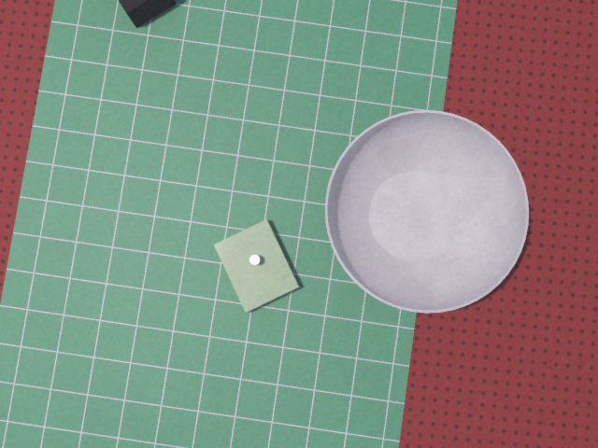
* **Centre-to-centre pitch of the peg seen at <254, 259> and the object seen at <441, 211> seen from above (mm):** 133
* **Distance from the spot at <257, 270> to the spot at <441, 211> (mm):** 157
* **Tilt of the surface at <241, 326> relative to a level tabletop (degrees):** 0
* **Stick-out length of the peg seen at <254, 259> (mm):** 11
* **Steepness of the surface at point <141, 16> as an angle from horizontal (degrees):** 90
